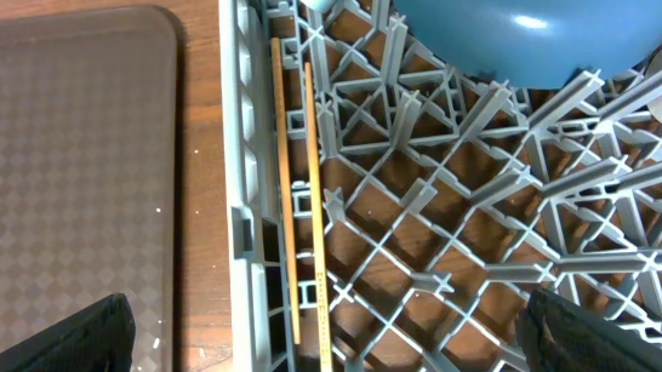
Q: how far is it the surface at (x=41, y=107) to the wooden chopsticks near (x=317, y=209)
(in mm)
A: 273
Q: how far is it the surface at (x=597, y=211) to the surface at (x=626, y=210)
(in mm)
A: 18
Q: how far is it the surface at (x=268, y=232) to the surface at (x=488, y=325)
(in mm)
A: 173
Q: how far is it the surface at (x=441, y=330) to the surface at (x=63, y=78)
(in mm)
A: 392
